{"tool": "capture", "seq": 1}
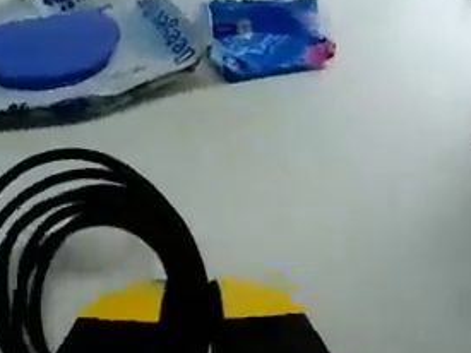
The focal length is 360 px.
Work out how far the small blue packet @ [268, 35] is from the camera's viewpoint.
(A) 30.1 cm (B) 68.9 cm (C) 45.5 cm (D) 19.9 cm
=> A
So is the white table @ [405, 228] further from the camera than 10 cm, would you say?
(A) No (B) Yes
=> B
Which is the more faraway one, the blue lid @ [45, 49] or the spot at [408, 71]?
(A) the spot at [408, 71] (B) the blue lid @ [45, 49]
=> A
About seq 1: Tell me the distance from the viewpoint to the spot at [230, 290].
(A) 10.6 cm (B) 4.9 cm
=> A
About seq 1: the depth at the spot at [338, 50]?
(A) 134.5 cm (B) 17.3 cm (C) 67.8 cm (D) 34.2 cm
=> D
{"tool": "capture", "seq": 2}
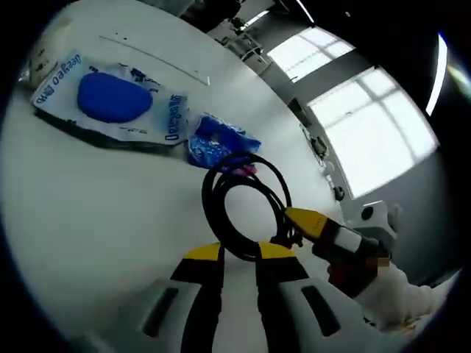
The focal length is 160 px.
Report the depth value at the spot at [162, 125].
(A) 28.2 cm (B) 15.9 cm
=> B
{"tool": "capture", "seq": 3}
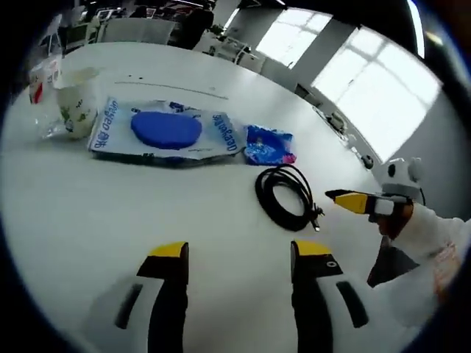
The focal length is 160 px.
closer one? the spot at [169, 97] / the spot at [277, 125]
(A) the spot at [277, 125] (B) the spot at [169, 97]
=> B
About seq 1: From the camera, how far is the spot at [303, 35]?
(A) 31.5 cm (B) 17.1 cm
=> A
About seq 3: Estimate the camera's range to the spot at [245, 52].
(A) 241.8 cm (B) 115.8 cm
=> A
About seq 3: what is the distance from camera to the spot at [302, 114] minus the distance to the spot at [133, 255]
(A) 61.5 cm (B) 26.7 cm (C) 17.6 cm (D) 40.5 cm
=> A
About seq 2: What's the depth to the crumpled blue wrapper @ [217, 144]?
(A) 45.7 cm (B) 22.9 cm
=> B
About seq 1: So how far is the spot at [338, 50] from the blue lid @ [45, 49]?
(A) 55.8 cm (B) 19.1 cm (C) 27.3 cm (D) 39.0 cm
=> C
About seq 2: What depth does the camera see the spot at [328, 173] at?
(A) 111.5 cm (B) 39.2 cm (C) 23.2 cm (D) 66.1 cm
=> A
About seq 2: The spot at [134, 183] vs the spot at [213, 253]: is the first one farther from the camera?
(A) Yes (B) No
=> A
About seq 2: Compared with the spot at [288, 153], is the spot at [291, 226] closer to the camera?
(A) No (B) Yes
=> B
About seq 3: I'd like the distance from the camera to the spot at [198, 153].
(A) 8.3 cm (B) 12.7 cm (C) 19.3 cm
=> C
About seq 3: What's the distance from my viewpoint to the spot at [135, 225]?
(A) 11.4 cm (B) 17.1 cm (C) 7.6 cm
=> A
